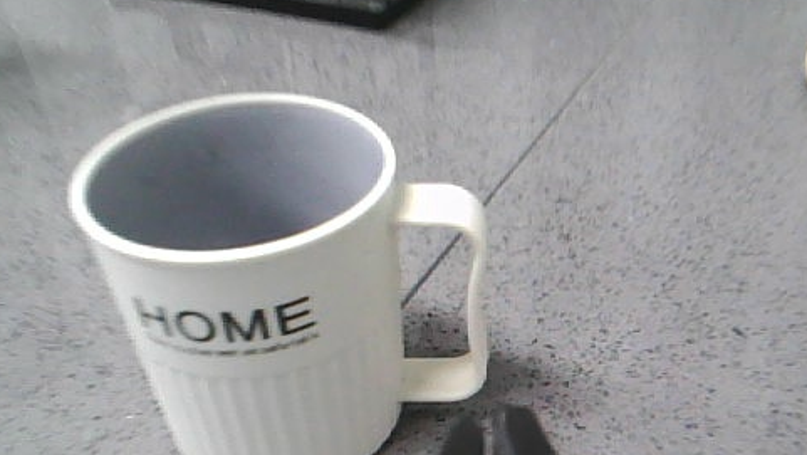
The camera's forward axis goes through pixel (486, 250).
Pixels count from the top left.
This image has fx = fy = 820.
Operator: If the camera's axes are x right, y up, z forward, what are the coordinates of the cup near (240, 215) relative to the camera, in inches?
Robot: (-3.0, 0.4, 10.3)
